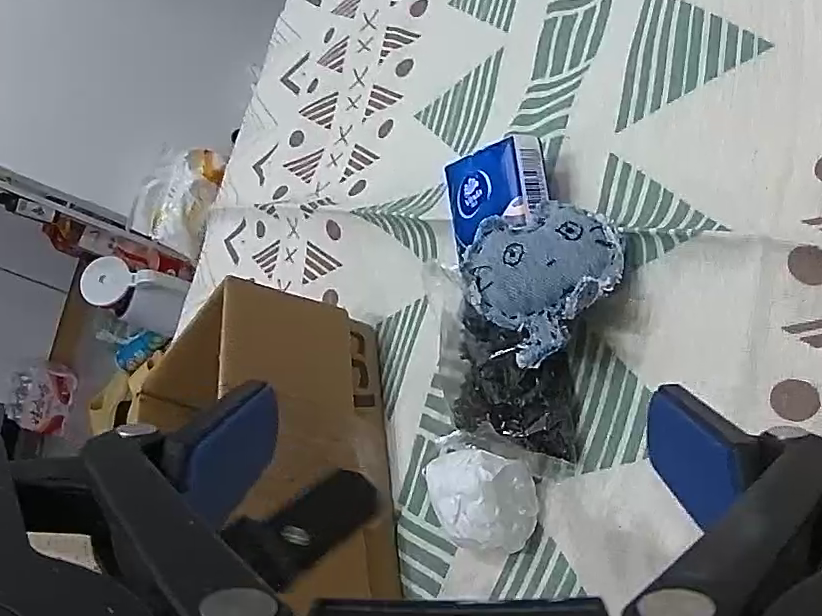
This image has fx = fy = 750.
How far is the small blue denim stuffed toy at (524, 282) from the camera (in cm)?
30.1
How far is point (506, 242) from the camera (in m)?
0.29
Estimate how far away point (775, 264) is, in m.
0.24
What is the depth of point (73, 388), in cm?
231.7
